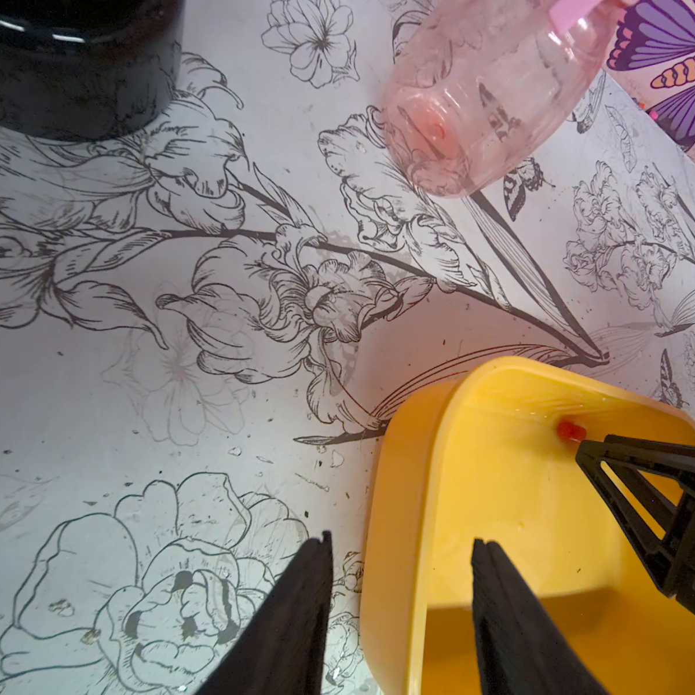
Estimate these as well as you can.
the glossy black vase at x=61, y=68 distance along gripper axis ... 0.083 m
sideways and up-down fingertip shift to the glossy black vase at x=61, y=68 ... 0.107 m left, 0.105 m up
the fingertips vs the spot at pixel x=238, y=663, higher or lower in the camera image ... higher
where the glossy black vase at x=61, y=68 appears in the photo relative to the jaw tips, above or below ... above
